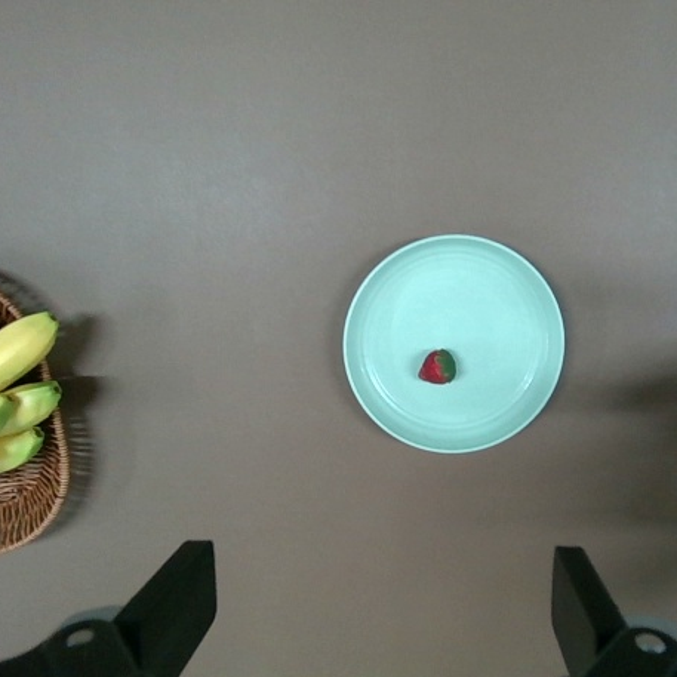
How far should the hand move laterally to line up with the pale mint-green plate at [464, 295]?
1.9 inches to the right
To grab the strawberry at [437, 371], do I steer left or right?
right
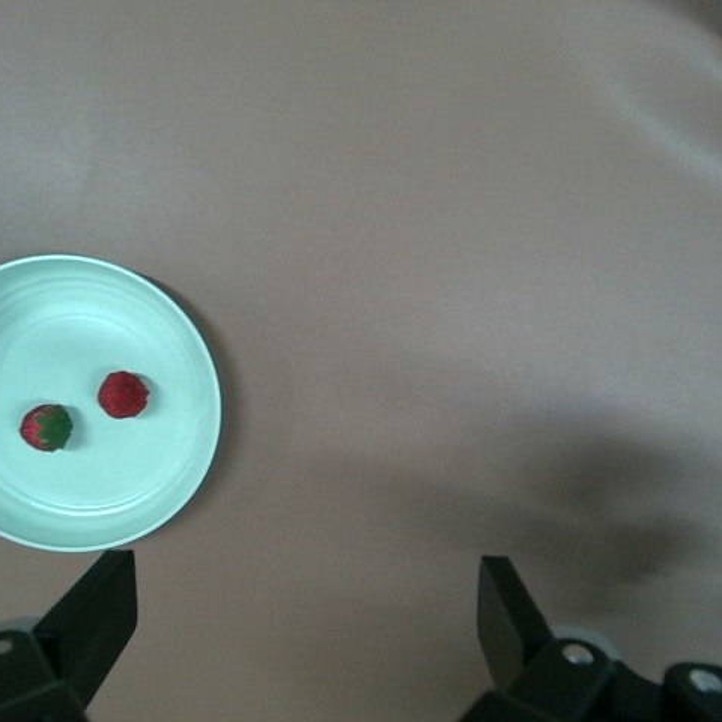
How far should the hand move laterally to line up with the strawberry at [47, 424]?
7.2 inches to the left
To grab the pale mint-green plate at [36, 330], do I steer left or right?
left
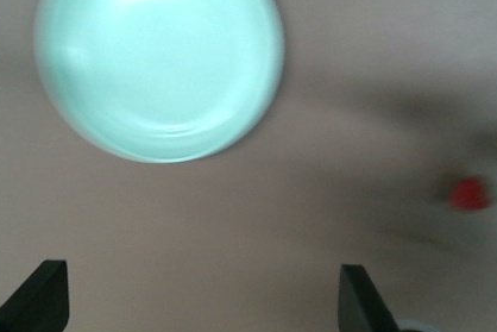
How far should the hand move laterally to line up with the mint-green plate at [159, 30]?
2.1 inches to the left
